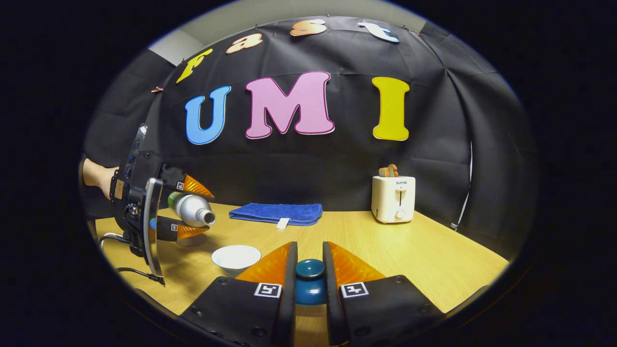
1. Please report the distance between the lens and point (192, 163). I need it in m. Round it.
0.72 m
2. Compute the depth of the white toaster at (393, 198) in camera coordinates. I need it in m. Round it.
0.43 m
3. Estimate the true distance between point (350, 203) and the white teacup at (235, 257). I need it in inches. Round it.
22 in
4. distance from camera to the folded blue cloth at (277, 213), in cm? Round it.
58 cm
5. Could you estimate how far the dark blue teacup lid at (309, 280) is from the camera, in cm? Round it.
9 cm
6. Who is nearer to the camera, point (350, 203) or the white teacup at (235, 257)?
The white teacup at (235, 257)
